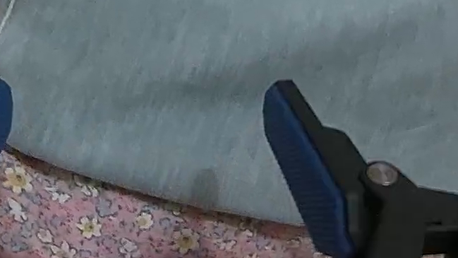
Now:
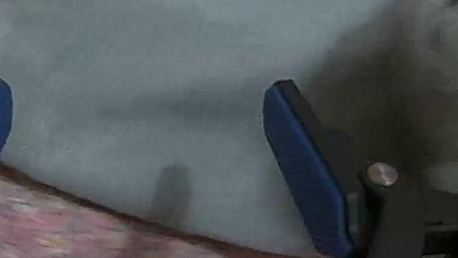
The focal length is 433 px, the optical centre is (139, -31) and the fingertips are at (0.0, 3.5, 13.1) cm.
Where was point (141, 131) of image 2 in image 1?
[158, 116]
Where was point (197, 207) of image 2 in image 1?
[223, 187]
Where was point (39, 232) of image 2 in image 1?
[69, 216]
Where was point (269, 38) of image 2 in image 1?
[279, 12]
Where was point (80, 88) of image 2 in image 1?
[97, 82]
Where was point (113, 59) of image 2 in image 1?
[125, 52]
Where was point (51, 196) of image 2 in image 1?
[79, 183]
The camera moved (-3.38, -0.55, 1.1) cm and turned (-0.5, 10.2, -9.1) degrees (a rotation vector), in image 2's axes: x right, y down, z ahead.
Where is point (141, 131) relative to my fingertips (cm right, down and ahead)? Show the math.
Same point in image 1: (158, 116)
Lens distortion: small
With the camera's turn undone = (158, 116) rotated by (0.5, -10.2, 9.1) degrees = (57, 109)
Shift in x = 57 − 141 = -84 px
Pixels from centre = 57 − 139 = -82 px
Depth = (focal length × move right − pixels from centre × move ahead) / shift = (433 × (-3.38) − (-82) × 1.1) / (-84) = (-1463.54 − (-90.2)) / (-84) = -1373.34 / (-84) = 16.3 cm
Right of the camera ≈ 0.1 cm
Down from the camera ≈ 6.4 cm
From the fingertips = (right, down, depth) − fingertips = (0.1, 6.4, 16.3) − (0.0, 3.5, 13.1) = (0.1, 2.9, 3.2) cm
Between the fingers? no
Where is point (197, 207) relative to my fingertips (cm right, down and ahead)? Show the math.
Same point in image 1: (223, 187)
Lens distortion: large, but it mostly cancels out here
With the camera's turn undone = (223, 187) rotated by (0.5, -10.2, 9.1) degrees = (111, 184)
Shift in x = 111 − 197 = -86 px
Pixels from centre = 111 − 139 = -28 px
Depth = (focal length × move right − pixels from centre × move ahead) / shift = (433 × (-3.38) − (-28) × 1.1) / (-86) = (-1463.54 − (-30.8)) / (-86) = -1432.74 / (-86) = 16.7 cm
Right of the camera ≈ 2.5 cm
Down from the camera ≈ 10.4 cm
From the fingertips = (right, down, depth) − fingertips = (2.5, 10.4, 16.7) − (0.0, 3.5, 13.1) = (2.5, 6.9, 3.6) cm
Between the fingers? no
